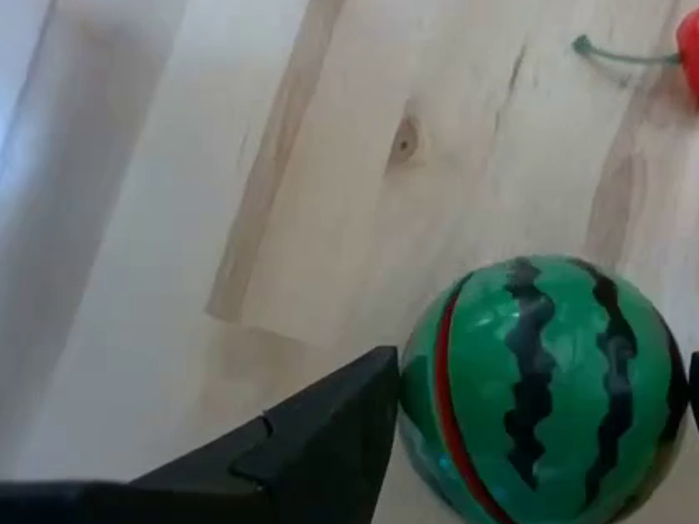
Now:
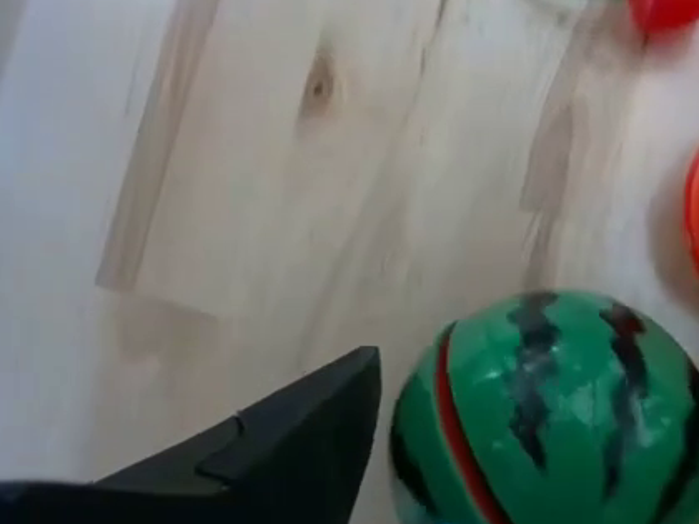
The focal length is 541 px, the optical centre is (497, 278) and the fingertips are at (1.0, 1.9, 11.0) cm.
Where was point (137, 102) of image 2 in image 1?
[247, 156]
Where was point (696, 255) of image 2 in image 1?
out of view
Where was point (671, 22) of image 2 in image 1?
out of view
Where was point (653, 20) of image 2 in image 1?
out of view
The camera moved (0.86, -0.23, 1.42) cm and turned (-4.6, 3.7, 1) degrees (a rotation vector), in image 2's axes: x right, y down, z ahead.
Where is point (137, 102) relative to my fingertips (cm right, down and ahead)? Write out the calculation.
Match in image 1: (247, 156)
Lens distortion: small
Without the rotation = (247, 156) rotated by (4.6, -3.7, -1) degrees = (194, 109)
Parallax in x = 194 - 137 = 57 px
Pixels from centre = 194 - 497 = -303 px
Depth = (focal length * move right - pixels from centre * move ahead) / parallax = (541 * 0.86 - (-303) * 1.42) / 57 = (465.26 - (-430.26)) / 57 = 895.52 / 57 = 15.7 cm
Right of the camera ≈ -10.6 cm
Down from the camera ≈ -5.2 cm
Offset = (right, down, depth) - fingertips = (-10.6, -5.2, 15.7) - (1.0, 1.9, 11.0) = (-11.6, -7.1, 4.7) cm
Between the fingers? no
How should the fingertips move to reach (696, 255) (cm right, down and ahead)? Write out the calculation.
Match in image 1: out of view, so can't triangulate
Depth by eye ≈ 11.7 cm
Right of the camera = (x - centre x) * depth / focal length = (696 - 497) * 11.7 / 541 = 4.3 cm
Down from the camera = (y - centre y) * depth / focal length = (255 - 278) * 11.7 / 541 = -0.5 cm
Offset = (right, down, depth) - fingertips = (4.3, -0.5, 11.7) - (1.0, 1.9, 11.0) = (3.3, -2.4, 0.7) cm
Between the fingers? no
